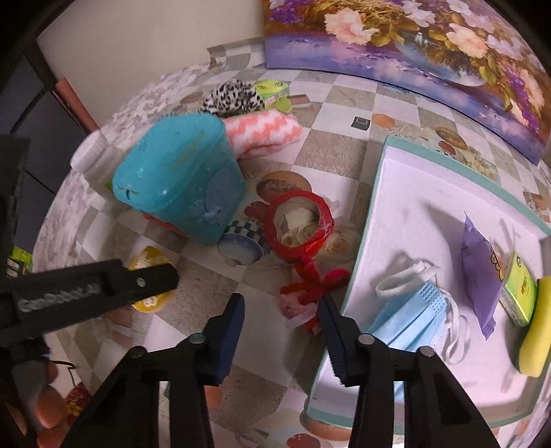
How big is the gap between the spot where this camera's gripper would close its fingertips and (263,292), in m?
0.03

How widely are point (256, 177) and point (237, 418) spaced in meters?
0.22

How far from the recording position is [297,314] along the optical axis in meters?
0.12

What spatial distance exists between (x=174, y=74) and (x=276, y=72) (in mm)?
367

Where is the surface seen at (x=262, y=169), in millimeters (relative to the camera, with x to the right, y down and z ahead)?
(-17, -73, 204)

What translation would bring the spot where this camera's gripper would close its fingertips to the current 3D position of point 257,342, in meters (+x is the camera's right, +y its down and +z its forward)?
(-0.018, 0.038, 0.016)

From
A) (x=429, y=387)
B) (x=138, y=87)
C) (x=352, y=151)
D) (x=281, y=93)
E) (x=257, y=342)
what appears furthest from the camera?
(x=138, y=87)

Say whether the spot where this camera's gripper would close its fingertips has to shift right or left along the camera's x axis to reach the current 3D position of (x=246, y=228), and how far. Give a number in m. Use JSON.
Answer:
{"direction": "left", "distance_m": 0.029}

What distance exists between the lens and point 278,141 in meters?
0.17

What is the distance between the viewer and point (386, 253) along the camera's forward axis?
15.0cm

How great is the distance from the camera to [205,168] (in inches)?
4.78

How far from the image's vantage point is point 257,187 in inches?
7.74

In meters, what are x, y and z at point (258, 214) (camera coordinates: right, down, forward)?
(-0.018, -0.025, 0.185)

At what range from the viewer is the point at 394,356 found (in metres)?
0.07

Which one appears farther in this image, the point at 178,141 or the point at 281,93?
the point at 281,93

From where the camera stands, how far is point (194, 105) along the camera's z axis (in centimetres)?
28.8

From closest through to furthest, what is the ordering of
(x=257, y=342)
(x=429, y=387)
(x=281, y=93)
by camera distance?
(x=429, y=387), (x=257, y=342), (x=281, y=93)

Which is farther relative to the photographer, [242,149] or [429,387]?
[242,149]

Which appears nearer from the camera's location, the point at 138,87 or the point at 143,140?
the point at 143,140

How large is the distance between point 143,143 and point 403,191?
223 mm

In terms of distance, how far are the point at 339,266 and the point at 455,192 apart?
0.15 m

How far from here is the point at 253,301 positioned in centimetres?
15.8

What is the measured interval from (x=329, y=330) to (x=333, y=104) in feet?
0.88

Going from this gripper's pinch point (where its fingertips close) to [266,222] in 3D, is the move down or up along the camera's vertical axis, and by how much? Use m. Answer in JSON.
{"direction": "up", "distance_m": 0.052}

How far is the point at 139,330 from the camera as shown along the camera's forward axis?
16.0 centimetres

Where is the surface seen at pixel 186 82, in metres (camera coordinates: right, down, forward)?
(-0.218, -0.377, 0.355)

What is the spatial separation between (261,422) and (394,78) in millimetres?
467
